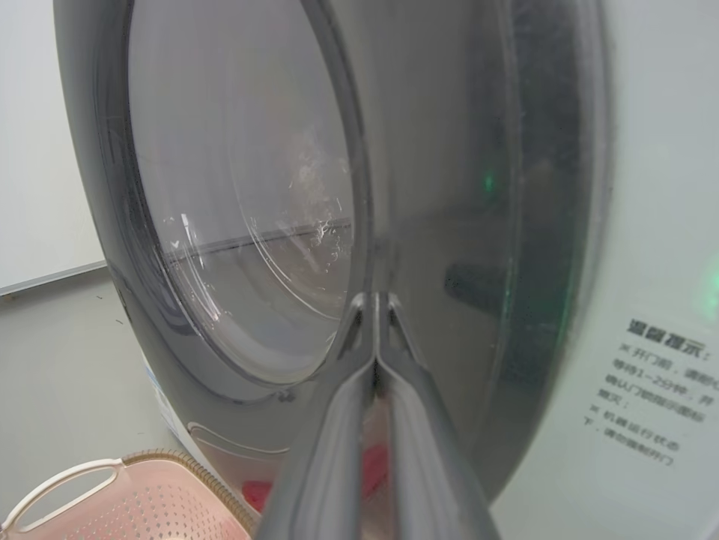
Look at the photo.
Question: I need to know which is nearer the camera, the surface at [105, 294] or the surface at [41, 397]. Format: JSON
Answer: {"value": "surface at [41, 397]"}

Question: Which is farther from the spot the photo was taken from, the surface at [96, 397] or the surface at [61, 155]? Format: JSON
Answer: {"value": "surface at [61, 155]"}

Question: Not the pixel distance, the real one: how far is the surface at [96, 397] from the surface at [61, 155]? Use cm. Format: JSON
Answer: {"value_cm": 62.0}

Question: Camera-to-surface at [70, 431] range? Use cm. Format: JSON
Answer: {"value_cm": 57.5}

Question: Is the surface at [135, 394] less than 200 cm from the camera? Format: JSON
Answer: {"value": true}

